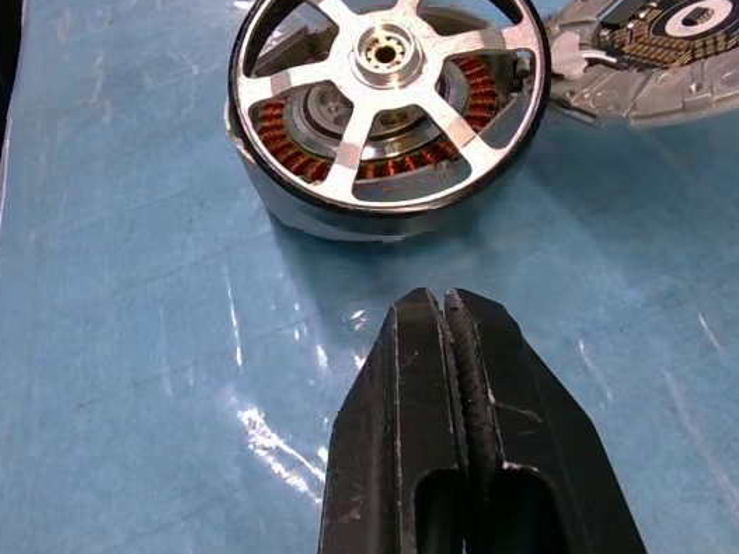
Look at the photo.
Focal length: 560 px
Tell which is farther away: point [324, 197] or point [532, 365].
Point [324, 197].
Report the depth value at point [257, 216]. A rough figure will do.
0.19 metres.
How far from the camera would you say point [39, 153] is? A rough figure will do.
0.24 metres.
